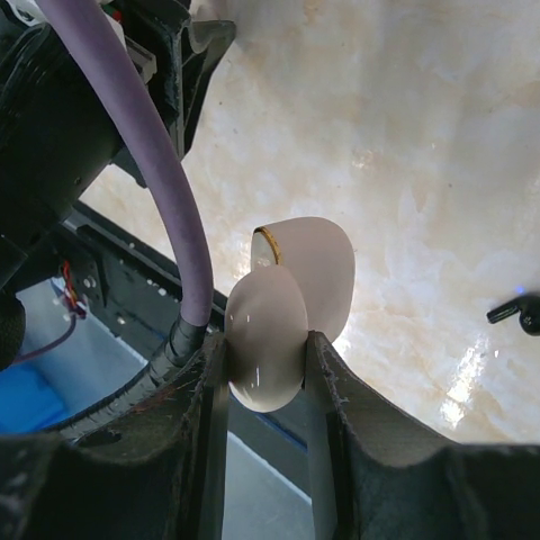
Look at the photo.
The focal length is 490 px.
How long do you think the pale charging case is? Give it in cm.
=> About 6.2 cm
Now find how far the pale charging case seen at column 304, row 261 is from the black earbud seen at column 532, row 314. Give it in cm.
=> About 12.4 cm
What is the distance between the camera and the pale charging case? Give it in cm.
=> About 14.3 cm
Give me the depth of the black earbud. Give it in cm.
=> About 21.0 cm
